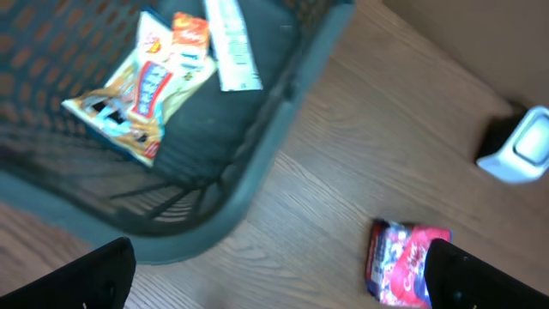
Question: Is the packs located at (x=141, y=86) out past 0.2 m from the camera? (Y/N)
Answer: Y

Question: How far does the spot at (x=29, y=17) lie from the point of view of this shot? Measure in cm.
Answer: 27.8

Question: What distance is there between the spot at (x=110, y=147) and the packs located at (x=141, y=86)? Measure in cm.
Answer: 9.8

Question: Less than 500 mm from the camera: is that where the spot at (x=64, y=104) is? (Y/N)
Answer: Y

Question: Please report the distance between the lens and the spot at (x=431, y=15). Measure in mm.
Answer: 535

